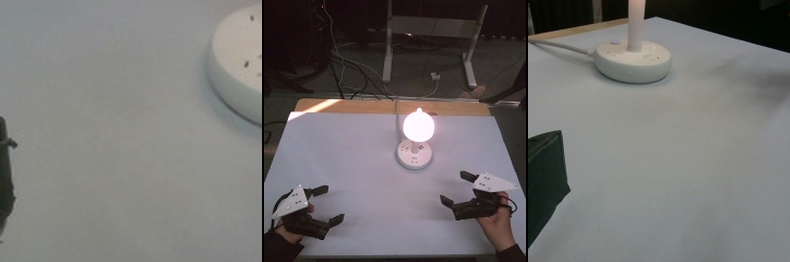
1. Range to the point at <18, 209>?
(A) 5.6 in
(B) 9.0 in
(B)
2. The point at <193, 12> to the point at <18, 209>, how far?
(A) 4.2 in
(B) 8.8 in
(B)
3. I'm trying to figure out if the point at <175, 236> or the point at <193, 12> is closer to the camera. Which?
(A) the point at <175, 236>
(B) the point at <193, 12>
(A)
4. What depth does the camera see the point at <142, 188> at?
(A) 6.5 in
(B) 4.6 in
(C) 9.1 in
(C)
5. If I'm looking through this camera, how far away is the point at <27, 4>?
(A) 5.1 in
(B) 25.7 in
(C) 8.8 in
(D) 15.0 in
(D)
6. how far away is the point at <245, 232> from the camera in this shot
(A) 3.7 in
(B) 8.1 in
(B)
